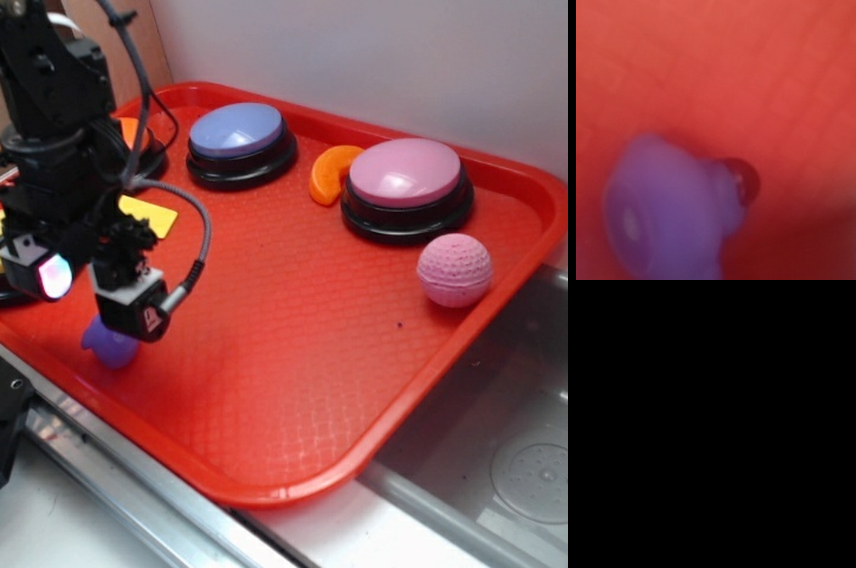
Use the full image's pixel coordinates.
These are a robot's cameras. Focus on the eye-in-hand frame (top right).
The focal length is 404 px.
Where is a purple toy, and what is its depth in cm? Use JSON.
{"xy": [669, 214], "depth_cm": 7.4}
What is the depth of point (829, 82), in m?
0.098
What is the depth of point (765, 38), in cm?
9.5
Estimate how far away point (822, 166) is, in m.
0.101
